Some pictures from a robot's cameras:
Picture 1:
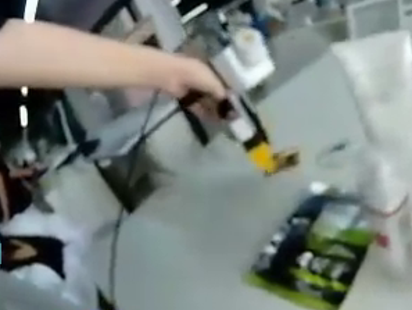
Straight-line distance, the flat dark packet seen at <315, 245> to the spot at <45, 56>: 0.40 metres.
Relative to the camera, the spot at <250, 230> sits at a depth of 0.36 metres.
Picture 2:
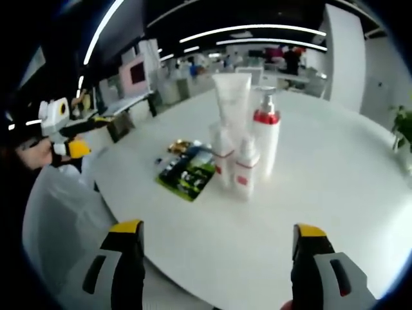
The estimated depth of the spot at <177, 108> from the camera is 0.69 metres.
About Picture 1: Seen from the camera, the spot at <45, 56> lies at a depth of 0.33 metres.
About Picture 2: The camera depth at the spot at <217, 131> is 0.19 metres.
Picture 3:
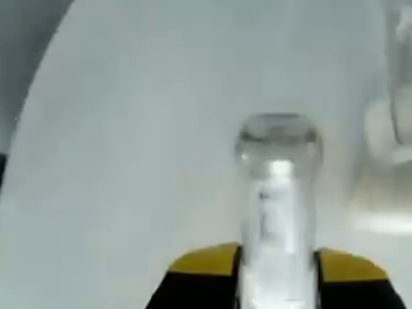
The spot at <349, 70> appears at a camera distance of 0.19 metres.
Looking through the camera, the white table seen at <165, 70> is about 0.18 metres away.
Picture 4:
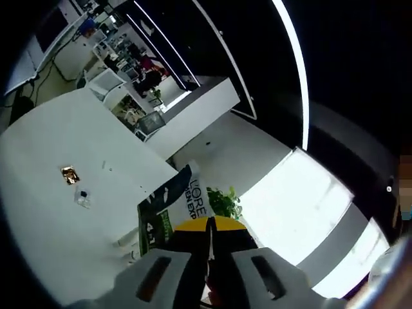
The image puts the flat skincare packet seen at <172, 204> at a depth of 0.15 metres.
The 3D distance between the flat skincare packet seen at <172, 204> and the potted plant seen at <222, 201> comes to 0.96 metres.
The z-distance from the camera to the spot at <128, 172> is 0.63 metres.
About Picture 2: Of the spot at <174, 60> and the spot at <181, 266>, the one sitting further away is the spot at <174, 60>.
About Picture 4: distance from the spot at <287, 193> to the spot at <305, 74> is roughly 2.01 metres
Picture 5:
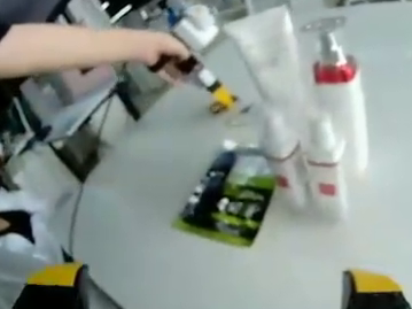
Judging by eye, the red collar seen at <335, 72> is 0.17 metres from the camera.
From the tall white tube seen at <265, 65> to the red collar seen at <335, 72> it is 0.06 metres.
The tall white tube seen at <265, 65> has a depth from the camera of 0.20 metres.
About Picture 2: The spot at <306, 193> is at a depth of 0.21 metres.
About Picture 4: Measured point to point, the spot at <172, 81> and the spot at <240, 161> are 4.25 metres apart.
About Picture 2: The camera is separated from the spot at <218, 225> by 0.19 metres.
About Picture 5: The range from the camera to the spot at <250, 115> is 0.43 metres.
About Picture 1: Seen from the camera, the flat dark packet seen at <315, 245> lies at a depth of 0.28 metres.
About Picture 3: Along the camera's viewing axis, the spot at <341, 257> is 0.09 metres out.
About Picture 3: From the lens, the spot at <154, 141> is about 0.18 metres away.
